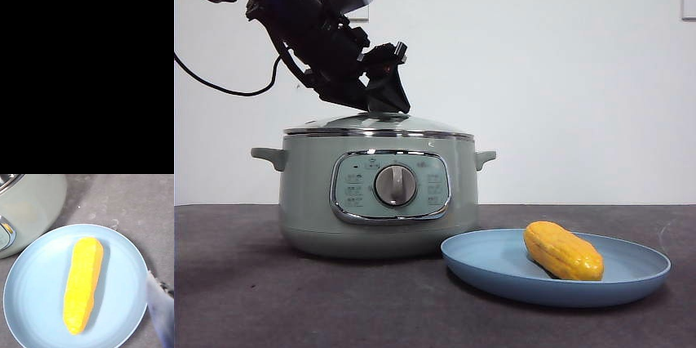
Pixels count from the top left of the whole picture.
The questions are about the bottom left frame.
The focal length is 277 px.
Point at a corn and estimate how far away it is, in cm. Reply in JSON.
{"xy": [84, 282], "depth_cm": 35.4}
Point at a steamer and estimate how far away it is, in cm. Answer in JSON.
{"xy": [29, 203], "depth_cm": 39.6}
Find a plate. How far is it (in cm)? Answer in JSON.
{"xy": [35, 314], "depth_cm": 38.4}
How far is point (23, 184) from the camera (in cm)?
37.5
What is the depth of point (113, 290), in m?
0.370
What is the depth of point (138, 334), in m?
0.331
